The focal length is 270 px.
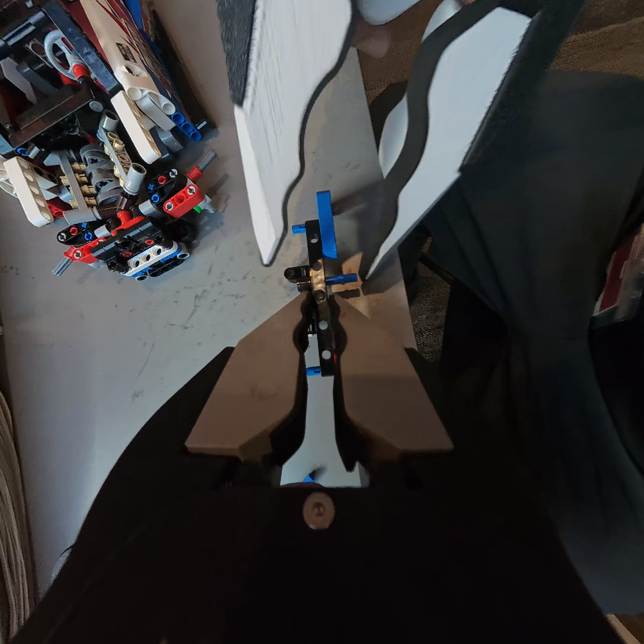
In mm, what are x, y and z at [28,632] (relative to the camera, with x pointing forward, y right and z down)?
(40, -44, 46)

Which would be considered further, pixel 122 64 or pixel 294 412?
pixel 122 64

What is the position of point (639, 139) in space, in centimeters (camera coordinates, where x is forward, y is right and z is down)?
(22.2, 26.1, -15.0)

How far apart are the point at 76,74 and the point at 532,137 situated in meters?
0.334

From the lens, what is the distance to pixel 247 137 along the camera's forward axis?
0.303ft

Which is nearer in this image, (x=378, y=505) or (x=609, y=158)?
(x=378, y=505)

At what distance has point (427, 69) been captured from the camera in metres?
0.085

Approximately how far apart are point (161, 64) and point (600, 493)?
1.484ft

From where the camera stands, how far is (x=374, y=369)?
0.283 feet

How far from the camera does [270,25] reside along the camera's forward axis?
0.073m

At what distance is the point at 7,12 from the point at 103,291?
0.140m

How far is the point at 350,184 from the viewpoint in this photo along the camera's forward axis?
0.569 feet

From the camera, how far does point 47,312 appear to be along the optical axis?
19.3cm

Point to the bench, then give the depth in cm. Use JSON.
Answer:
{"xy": [104, 348], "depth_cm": 18.6}

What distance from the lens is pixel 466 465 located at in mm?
61

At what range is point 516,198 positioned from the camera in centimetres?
24.5

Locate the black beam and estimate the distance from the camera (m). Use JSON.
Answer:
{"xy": [322, 334], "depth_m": 0.144}

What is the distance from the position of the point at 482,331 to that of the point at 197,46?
350 millimetres

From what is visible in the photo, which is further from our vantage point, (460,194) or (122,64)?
(460,194)
